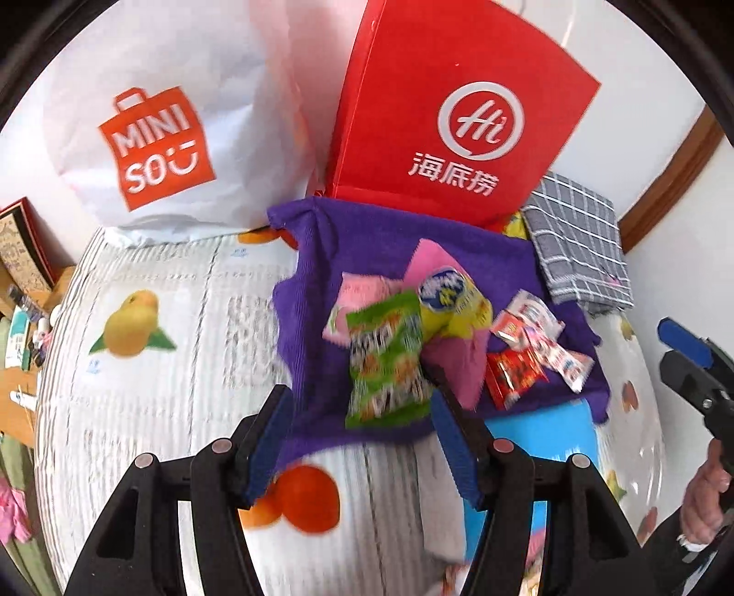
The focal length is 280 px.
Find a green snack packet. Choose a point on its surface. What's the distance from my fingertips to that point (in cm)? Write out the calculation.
Where the fingertips would meet: pixel (360, 391), depth ≈ 13.1 cm
Green snack packet: pixel (386, 362), depth ≈ 15.8 cm
Ahead = object depth − fingertip depth = 15.8 − 13.1 = 2.7 cm
Right of the fingertips ≈ 1.4 cm
Down from the fingertips ≈ -1.0 cm
Total distance = √(ahead² + right² + down²) = √(2.7² + 1.4² + (-1.0)²) = 3.2 cm
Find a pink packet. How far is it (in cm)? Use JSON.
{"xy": [363, 294], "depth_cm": 22.2}
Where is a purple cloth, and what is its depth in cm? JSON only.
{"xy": [367, 239], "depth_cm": 27.4}
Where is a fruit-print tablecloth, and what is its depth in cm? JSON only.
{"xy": [138, 330], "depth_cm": 17.9}
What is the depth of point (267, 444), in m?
0.080
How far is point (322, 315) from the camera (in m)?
0.212
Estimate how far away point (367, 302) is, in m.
0.218
